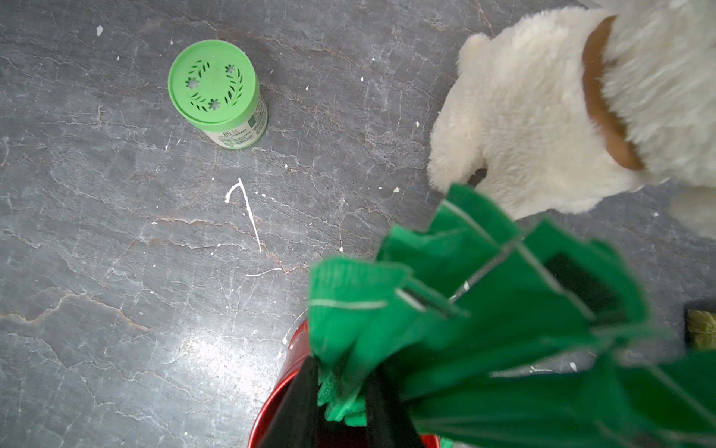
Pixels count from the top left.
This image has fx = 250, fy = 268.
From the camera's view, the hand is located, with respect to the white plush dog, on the left.
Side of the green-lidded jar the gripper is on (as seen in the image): right
